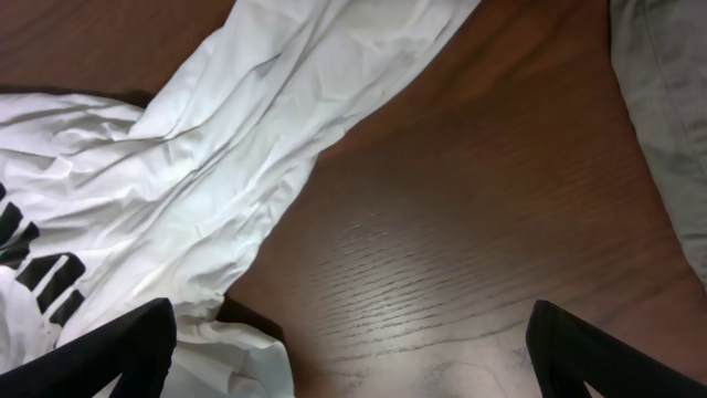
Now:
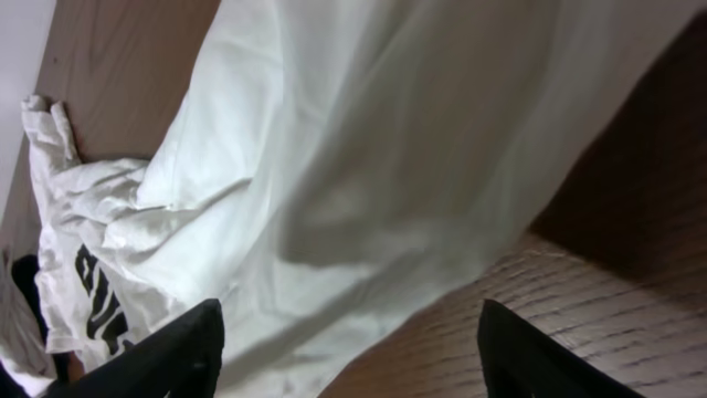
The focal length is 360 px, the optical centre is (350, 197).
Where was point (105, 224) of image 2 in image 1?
[51, 156]
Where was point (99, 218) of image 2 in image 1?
[45, 150]
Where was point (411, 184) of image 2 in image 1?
[371, 152]
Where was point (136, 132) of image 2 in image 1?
[95, 74]
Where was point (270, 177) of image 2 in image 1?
[270, 137]
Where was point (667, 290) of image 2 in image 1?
[478, 207]
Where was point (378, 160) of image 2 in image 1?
[354, 137]
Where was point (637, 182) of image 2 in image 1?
[474, 162]
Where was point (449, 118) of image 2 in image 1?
[397, 120]
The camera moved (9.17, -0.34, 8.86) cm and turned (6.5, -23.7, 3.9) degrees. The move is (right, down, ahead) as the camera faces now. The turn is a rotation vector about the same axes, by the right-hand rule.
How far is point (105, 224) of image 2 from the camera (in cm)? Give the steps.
Same point in image 1: (51, 156)
Lens distortion: small
Without the rotation = (51, 156) rotated by (-6.5, 23.7, -3.9) degrees = (247, 213)
Disparity in x = 247 - 105 = 142 px
Pixels from centre = 247 - 350 = -103 px
Depth = (focal length × move right - pixels from centre × move ahead) / disparity = (360 × 9.17 - (-103) × 8.86) / 142 = (3301.2 - (-912.58)) / 142 = 4213.78 / 142 = 29.7 cm
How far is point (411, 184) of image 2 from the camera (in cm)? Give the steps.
Same point in image 1: (371, 152)
Lens distortion: small
Without the rotation = (371, 152) rotated by (-6.5, 23.7, -3.9) degrees = (531, 184)
Disparity in x = 531 - 411 = 120 px
Pixels from centre = 531 - 350 = 181 px
Depth = (focal length × move right - pixels from centre × move ahead) / disparity = (360 × 9.17 - 181 × 8.86) / 120 = (3301.2 - 1603.66) / 120 = 1697.54 / 120 = 14.1 cm
